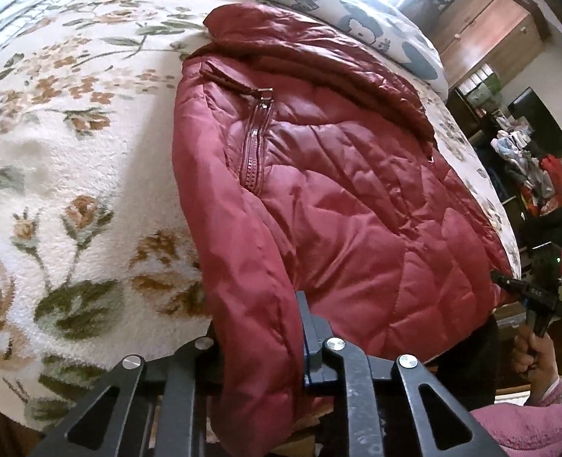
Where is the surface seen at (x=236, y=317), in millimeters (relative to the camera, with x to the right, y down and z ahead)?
(-15, 30, 77)

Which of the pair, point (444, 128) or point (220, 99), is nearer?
point (220, 99)

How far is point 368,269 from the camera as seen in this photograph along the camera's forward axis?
0.516 ft

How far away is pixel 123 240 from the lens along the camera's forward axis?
130 millimetres

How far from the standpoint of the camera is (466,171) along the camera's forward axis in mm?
566

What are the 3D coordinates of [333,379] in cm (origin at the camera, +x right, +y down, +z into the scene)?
(1.8, 5.0, 6.8)

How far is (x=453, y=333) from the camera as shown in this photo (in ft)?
0.554

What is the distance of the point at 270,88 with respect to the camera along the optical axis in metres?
0.210

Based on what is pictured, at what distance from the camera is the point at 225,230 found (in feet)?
0.308

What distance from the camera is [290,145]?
191 millimetres

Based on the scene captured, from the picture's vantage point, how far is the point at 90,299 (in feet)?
0.341

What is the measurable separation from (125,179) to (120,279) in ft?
0.254

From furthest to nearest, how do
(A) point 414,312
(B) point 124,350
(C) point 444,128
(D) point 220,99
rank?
(C) point 444,128 → (D) point 220,99 → (A) point 414,312 → (B) point 124,350

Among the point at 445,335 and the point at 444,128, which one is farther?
the point at 444,128

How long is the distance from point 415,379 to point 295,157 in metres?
0.170

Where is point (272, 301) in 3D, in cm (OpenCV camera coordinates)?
(-0.3, 2.6, 8.2)

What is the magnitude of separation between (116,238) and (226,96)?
0.475ft

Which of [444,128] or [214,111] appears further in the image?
[444,128]

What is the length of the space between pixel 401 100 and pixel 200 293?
388 mm

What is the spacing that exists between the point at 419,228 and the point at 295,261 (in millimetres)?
152

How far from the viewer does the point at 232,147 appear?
0.161m

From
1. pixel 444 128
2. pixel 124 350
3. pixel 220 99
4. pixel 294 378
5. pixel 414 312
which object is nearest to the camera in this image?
pixel 294 378

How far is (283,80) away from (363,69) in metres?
0.139
